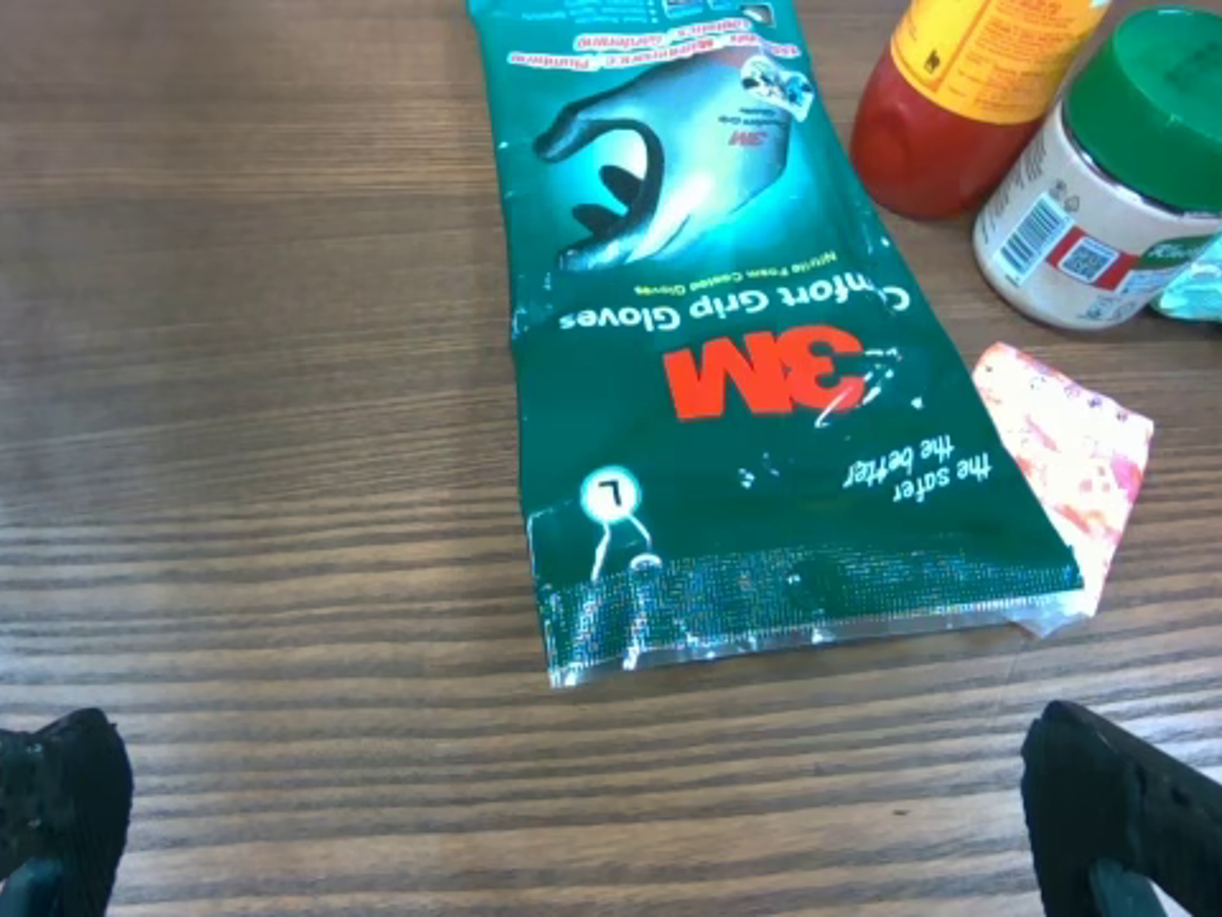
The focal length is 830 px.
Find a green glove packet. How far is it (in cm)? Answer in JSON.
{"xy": [777, 497], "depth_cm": 22.0}
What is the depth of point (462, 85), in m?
0.326
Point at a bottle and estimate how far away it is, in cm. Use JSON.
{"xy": [1190, 115], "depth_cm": 23.1}
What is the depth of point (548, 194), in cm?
28.1
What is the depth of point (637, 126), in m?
0.298
